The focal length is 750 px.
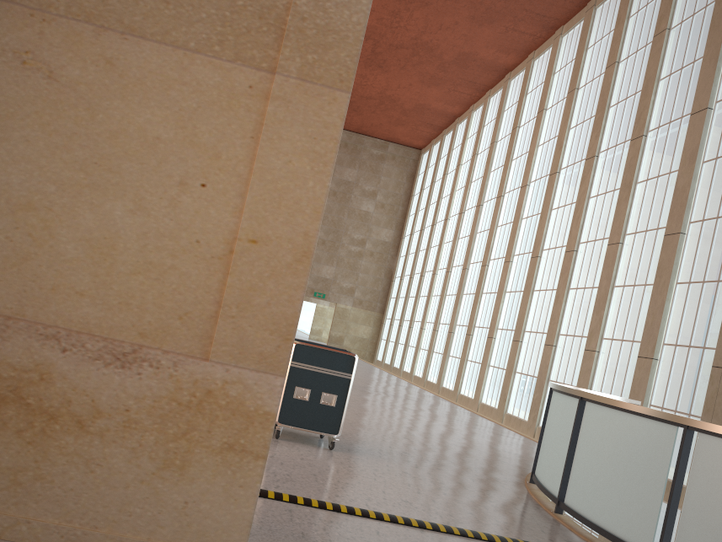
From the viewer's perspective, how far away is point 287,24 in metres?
5.33

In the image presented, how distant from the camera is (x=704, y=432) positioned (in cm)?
782

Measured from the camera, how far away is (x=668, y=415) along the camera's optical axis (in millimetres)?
8317

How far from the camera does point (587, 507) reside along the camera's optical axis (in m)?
9.47

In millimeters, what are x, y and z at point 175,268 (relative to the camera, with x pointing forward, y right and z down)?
(5154, -1286, -17)

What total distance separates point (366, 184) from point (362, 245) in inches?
195

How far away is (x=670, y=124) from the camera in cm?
2282

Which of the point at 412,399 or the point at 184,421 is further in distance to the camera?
the point at 412,399

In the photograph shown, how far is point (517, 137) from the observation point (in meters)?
37.2

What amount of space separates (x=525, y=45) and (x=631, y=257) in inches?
699

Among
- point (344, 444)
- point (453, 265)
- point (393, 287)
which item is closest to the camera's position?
point (344, 444)

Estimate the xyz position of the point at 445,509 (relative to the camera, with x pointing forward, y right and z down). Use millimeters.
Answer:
(9000, 1031, 2915)

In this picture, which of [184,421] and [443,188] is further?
[443,188]

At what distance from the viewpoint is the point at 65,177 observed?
5.07 metres

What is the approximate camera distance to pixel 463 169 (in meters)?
46.4

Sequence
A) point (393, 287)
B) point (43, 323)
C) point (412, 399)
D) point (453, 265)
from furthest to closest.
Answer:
1. point (393, 287)
2. point (453, 265)
3. point (412, 399)
4. point (43, 323)

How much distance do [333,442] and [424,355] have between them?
33.9 m

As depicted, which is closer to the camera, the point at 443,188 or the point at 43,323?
the point at 43,323

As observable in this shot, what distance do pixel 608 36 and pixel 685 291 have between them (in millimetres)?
13278

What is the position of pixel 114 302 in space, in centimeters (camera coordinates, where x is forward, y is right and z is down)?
(508, -169, 21)

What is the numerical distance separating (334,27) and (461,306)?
35007 mm

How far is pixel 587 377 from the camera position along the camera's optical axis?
23598mm

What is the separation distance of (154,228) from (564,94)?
1173 inches
